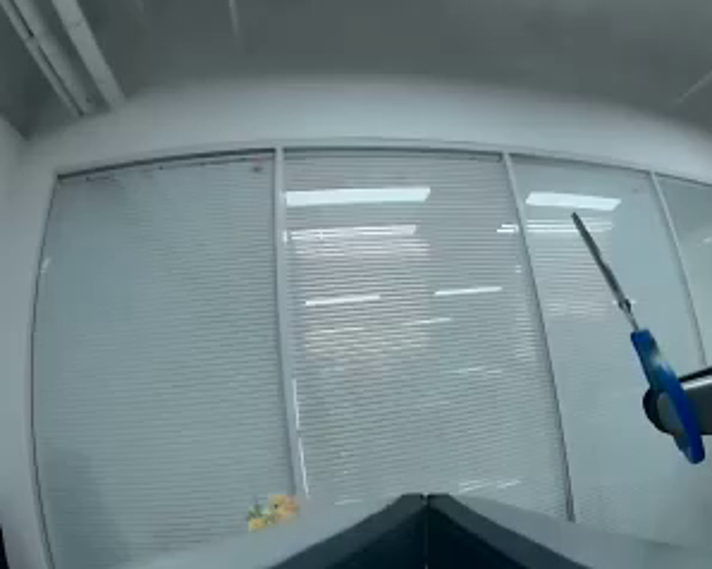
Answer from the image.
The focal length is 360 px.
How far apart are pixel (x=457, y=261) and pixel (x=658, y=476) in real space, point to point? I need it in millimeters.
1471 millimeters
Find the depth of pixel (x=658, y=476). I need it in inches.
48.1 inches
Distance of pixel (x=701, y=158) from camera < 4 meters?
Yes
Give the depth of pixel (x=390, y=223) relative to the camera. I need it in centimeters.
157.1 centimeters
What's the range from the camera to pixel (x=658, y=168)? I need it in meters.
1.842 meters
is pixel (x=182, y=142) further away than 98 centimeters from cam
Yes
